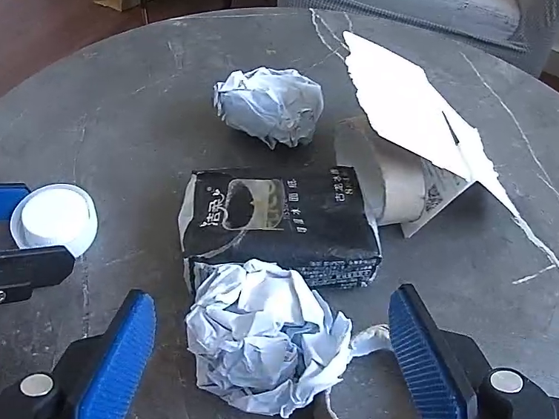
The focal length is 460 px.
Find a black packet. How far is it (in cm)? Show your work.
Pixel: (306, 221)
Opposite edges: (180, 231), (374, 226)
Size in the image = √((374 - 180)² + (231 - 226)²) = 194 px
Real size ≈ 7.5 cm
Depth = focal length × real size / size in the image = 460 × 7.5 / 194 = 17.8 cm
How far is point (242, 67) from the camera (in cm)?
30.0
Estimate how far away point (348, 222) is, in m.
0.176
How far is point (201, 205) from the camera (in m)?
0.177
